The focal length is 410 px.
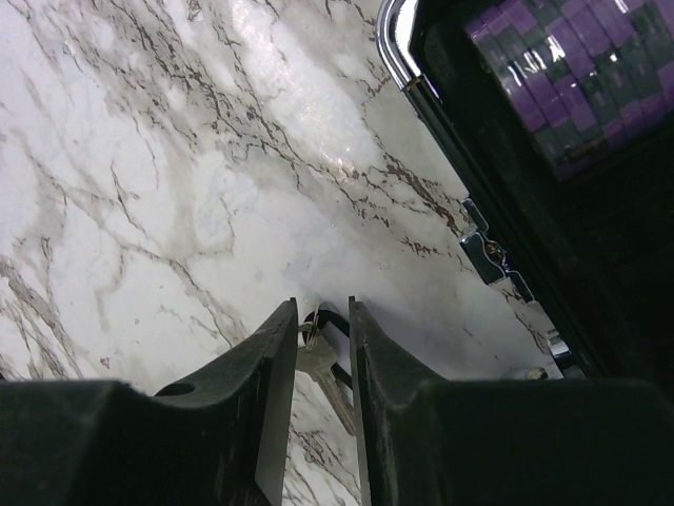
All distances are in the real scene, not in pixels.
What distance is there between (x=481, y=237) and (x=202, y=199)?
0.116 m

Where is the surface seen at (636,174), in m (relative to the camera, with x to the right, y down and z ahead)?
(0.072, -0.020, 0.100)

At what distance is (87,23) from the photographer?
0.540 ft

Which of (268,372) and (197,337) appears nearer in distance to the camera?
(268,372)

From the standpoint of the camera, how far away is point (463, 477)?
0.099ft

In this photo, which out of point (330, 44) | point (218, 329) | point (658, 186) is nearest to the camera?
point (658, 186)

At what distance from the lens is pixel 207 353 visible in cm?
19.1

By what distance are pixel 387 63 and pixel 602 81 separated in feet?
0.137

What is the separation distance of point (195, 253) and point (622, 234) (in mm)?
152

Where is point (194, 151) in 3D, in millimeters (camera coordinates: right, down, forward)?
(-57, -41, 162)

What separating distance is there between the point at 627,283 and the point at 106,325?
0.745 feet

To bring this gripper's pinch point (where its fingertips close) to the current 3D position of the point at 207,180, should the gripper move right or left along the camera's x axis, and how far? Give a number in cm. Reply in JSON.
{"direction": "left", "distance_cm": 4.6}

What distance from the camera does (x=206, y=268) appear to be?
17.6 centimetres

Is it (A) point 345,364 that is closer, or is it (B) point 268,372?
(B) point 268,372

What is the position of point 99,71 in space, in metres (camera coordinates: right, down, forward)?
(-0.099, -0.076, 0.169)

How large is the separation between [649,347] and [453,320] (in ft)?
0.198

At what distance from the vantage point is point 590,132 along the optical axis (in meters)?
0.073

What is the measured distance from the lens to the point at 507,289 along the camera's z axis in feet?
0.424

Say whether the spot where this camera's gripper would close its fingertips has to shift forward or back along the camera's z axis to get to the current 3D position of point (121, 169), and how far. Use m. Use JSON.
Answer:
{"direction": "forward", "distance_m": 0.031}

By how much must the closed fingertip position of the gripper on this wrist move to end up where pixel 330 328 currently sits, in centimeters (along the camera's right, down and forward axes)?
(0.2, 0.8, 0.9)

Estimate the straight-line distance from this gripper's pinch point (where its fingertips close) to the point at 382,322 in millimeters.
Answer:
22

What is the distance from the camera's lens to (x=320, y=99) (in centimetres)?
13.6

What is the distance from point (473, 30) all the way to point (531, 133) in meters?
0.023

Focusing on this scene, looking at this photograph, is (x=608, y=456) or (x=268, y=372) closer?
(x=608, y=456)

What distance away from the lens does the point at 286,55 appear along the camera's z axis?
13.6 cm

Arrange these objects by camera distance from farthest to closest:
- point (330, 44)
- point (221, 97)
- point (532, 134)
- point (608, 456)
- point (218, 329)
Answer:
point (218, 329)
point (221, 97)
point (330, 44)
point (532, 134)
point (608, 456)

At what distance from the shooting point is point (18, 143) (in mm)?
203
